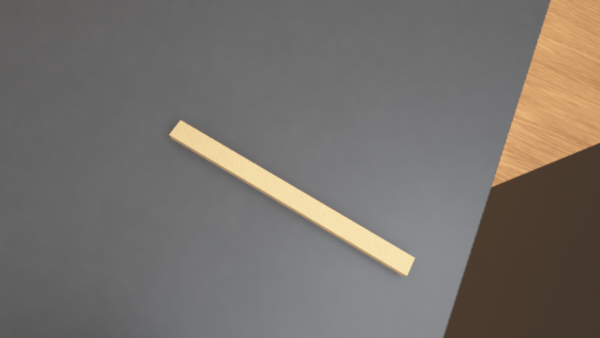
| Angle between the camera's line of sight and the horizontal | 71 deg |
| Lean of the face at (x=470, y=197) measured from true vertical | 90 deg |
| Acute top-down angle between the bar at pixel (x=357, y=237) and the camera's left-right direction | 30 deg |
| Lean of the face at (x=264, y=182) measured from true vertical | 90 deg |
